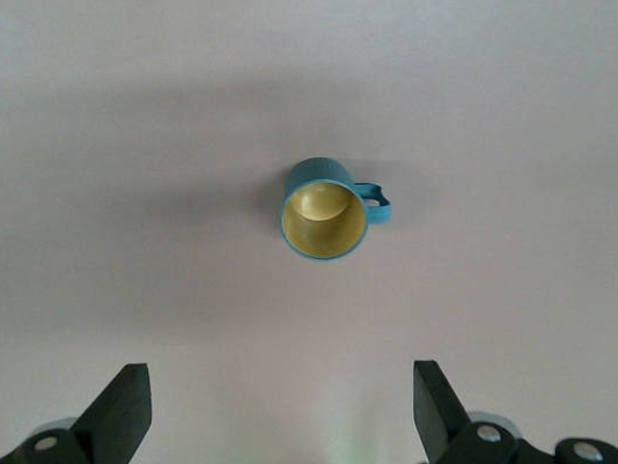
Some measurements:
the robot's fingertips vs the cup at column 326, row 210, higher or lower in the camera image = lower
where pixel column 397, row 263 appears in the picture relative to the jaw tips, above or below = above
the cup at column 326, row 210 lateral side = right
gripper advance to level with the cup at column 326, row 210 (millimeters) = 347
